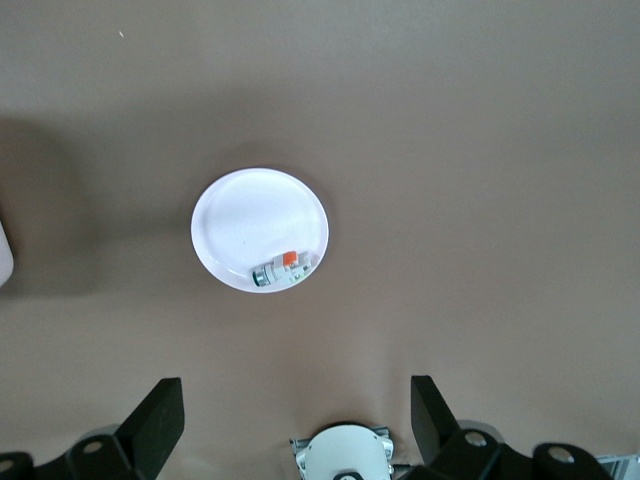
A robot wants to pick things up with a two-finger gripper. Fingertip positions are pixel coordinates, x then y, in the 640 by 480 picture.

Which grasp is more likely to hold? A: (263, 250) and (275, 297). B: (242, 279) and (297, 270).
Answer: A

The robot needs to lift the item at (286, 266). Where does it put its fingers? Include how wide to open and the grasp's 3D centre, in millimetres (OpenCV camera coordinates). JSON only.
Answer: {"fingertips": [[282, 243], [285, 295]], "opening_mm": 86, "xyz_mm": [-55, 41, 558]}

